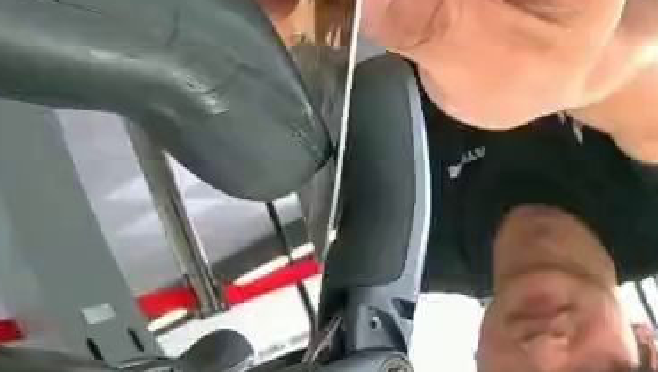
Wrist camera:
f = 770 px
- The point at <89, 330> nearer to the lens than the point at <486, 202>?
- No.
- closer one? the point at <22, 178> / the point at <449, 356>
- The point at <22, 178>.
- Give me the range from the camera to the point at <16, 255>. (in m) No need to be exact.
- 1.3 meters.
